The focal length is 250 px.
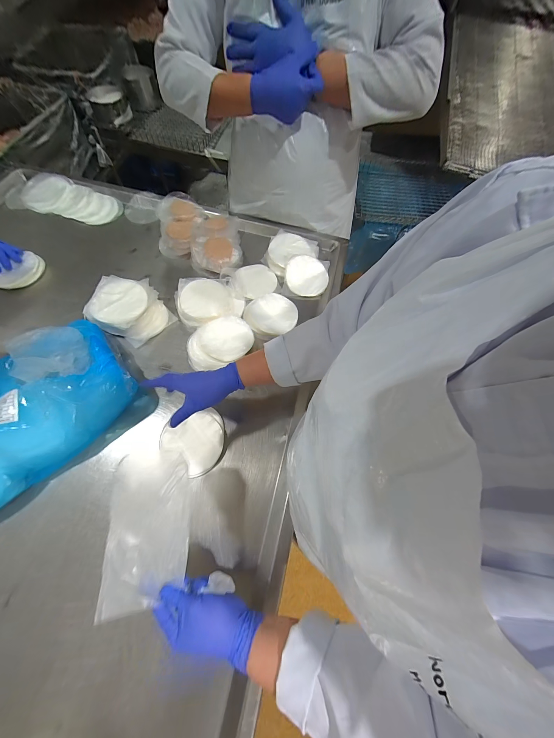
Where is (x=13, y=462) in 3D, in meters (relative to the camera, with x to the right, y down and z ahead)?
(-0.463, 0.164, 0.445)

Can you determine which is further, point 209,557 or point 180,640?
point 209,557

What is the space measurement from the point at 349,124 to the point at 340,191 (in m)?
0.18

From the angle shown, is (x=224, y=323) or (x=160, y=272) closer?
(x=224, y=323)

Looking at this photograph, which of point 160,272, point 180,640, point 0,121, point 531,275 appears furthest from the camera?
point 0,121

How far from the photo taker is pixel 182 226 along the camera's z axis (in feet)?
2.41

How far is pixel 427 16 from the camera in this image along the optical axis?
18.62 inches

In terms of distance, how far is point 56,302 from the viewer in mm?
654

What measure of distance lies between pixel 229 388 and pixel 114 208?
80.1 centimetres

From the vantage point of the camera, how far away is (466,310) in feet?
0.53

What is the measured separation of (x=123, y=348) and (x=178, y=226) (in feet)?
1.26

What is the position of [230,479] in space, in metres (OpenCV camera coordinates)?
(-0.097, 0.232, 0.530)

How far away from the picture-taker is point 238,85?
20.95 inches

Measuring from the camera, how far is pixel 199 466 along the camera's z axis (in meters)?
0.52

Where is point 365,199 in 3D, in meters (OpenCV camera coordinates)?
(0.403, -0.769, 1.153)

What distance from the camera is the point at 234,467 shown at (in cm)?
53.9

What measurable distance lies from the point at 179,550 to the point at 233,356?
37.6 cm

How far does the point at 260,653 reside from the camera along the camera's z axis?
0.965 ft

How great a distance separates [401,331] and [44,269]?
932 millimetres

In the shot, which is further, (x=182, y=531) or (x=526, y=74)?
(x=526, y=74)

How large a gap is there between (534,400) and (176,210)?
2.956ft

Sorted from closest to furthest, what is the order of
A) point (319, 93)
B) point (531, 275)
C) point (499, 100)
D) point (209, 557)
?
1. point (531, 275)
2. point (209, 557)
3. point (319, 93)
4. point (499, 100)

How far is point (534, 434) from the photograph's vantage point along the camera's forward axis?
11.9cm
